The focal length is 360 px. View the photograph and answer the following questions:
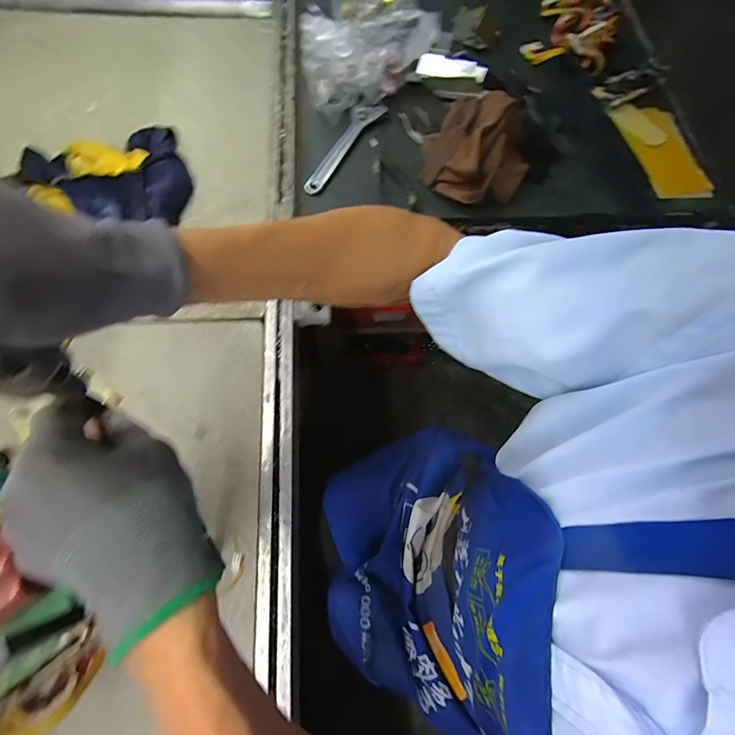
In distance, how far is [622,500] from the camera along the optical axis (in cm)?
19.4

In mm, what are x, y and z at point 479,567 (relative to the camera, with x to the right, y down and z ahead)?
(98, 175, 317)

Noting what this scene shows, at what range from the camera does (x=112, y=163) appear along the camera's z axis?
21.89 inches

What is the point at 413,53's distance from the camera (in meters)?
0.696

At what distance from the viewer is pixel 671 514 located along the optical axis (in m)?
0.172

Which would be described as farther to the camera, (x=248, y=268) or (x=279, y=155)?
(x=279, y=155)

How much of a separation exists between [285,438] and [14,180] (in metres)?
0.556

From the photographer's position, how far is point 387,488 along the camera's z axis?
55.9 centimetres

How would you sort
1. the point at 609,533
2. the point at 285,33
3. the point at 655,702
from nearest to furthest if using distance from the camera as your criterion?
1. the point at 655,702
2. the point at 609,533
3. the point at 285,33

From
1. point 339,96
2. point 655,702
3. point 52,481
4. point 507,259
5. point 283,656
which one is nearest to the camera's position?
point 655,702

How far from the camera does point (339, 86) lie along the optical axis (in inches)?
26.21

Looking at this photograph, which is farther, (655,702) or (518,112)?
(518,112)

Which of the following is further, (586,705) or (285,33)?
(285,33)

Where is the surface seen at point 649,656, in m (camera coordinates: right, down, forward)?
(0.123, 0.126, 0.158)

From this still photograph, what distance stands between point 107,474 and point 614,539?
27.0cm

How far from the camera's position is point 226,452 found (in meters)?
0.469

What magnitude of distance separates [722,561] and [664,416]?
0.205 ft

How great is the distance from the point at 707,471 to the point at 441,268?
0.619 ft

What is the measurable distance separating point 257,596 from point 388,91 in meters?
0.837

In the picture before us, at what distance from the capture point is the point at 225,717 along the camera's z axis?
0.578 feet

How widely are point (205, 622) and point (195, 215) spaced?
2.000 feet

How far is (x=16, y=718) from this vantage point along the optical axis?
303 millimetres

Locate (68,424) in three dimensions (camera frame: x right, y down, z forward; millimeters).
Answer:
(-168, 32, 203)
